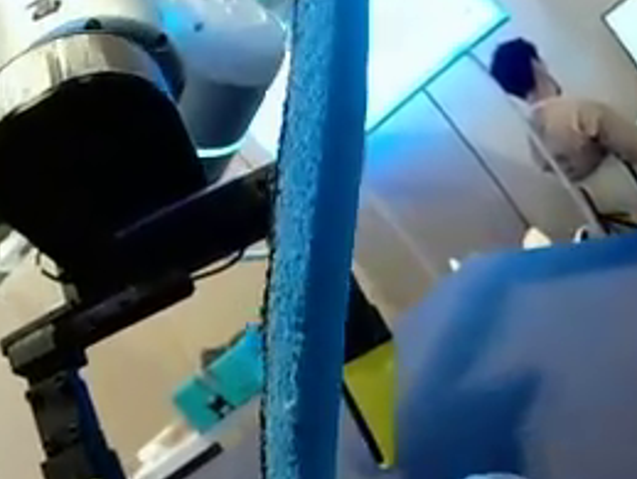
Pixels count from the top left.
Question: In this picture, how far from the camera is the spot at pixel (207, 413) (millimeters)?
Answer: Roughly 1576 mm.

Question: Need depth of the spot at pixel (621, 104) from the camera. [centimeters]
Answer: Roughly 217.5 cm.

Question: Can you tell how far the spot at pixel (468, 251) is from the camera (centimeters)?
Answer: Roughly 211.5 cm.

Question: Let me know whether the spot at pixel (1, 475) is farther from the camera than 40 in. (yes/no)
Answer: Yes.

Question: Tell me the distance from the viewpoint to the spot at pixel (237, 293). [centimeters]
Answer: Roughly 234.4 cm.

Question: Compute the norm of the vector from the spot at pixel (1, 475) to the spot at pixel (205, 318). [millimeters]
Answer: Roughly 1268 mm.

